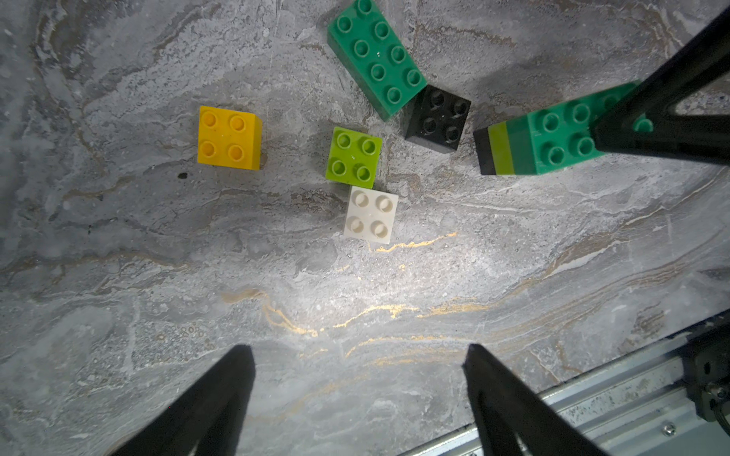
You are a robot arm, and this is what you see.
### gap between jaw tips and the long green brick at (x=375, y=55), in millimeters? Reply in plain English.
Looks like 158 millimetres.

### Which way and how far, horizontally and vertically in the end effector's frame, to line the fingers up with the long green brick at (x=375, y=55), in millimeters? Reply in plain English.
It's 10 millimetres to the right and 100 millimetres up.

